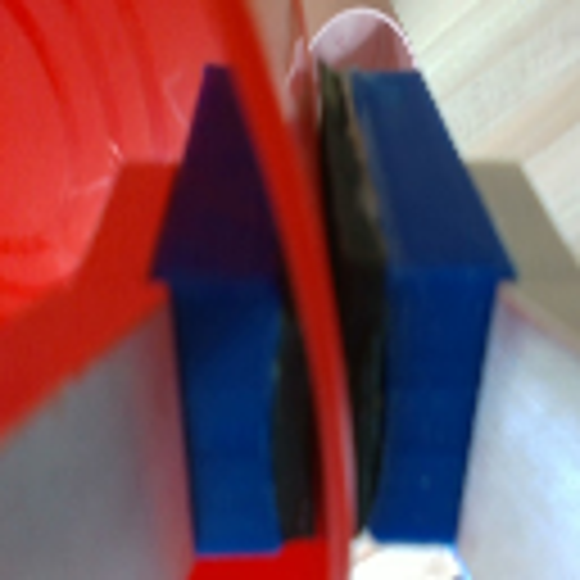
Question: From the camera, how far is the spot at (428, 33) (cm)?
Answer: 40.5 centimeters

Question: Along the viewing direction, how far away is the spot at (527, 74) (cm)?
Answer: 41.6 centimeters

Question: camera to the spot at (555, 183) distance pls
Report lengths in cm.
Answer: 44.7 centimeters

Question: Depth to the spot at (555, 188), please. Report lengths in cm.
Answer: 44.9 centimeters

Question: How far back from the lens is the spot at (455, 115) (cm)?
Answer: 42.7 centimeters

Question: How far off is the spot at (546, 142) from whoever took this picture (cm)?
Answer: 43.5 centimeters

